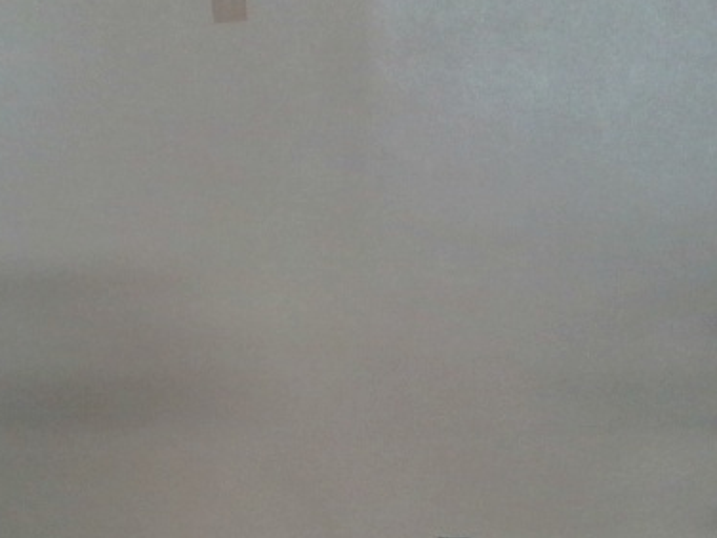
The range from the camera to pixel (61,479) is 55.6 cm.
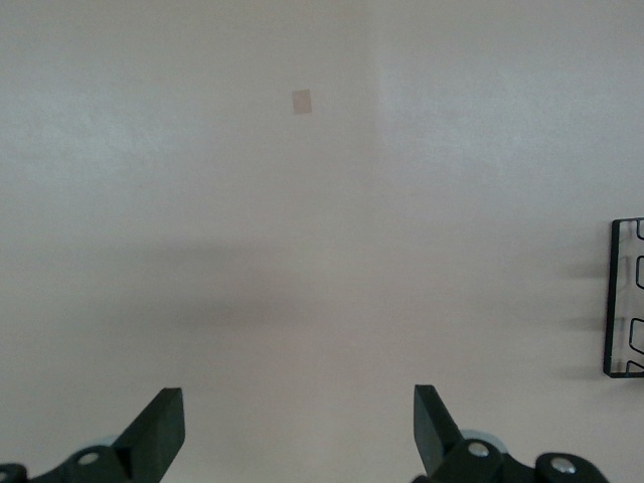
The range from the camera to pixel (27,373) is 60.3 cm.
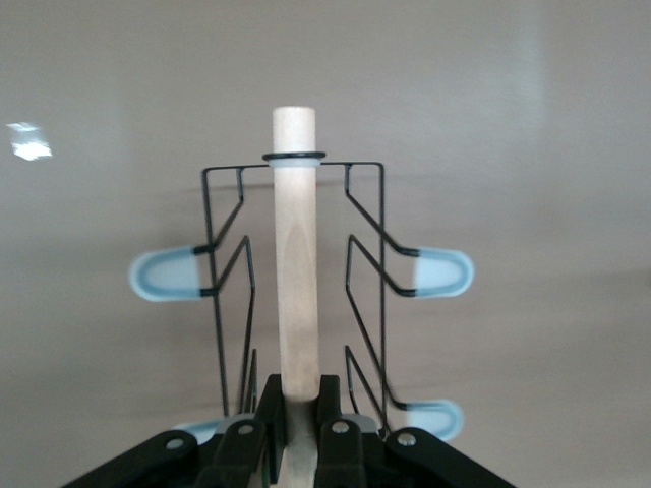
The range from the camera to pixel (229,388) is 44.2 cm.
